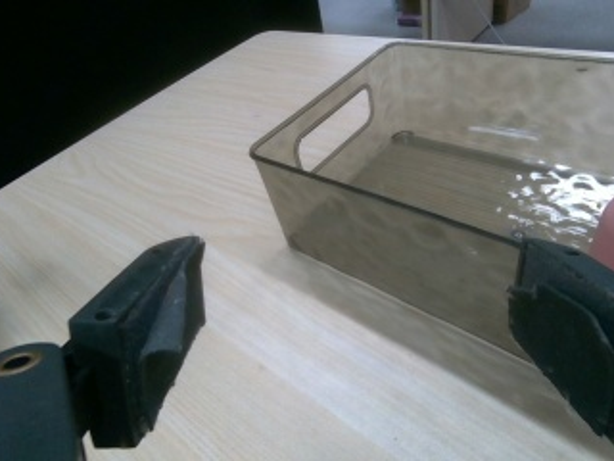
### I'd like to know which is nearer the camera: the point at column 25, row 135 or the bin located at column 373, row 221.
The bin located at column 373, row 221.

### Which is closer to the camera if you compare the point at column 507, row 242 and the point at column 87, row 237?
The point at column 507, row 242.

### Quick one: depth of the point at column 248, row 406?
Approximately 210 millimetres.

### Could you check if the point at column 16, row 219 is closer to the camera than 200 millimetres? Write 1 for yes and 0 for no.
0

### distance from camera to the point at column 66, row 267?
Approximately 327 millimetres.

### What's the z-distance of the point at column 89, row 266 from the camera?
Approximately 321 millimetres.

